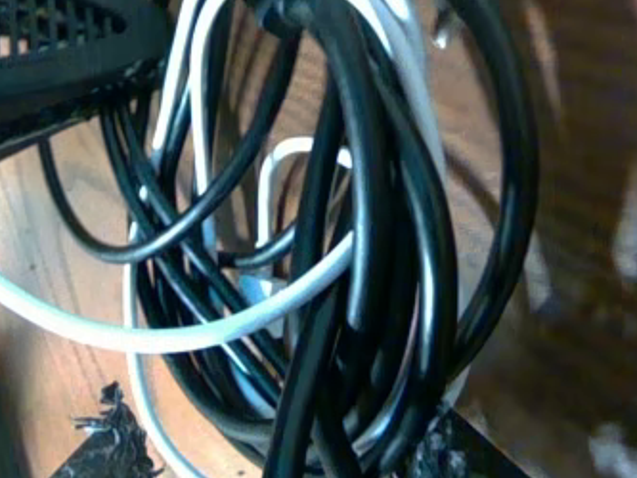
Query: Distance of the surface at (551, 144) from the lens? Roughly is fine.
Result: Roughly 4 inches.
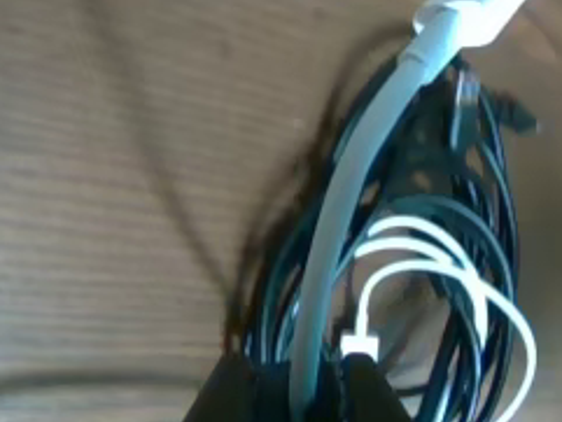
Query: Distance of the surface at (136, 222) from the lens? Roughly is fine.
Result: Roughly 9 inches.
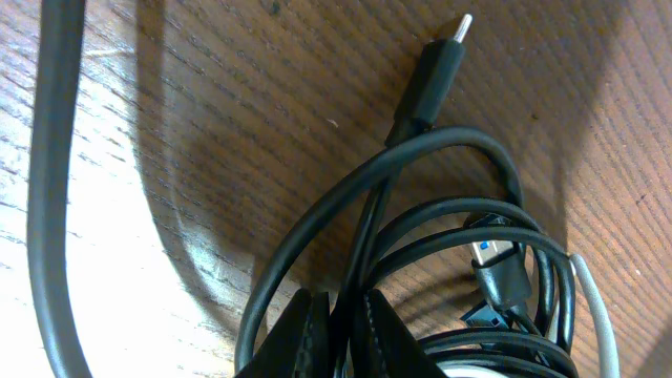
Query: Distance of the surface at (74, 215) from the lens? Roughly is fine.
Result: Roughly 3 inches.
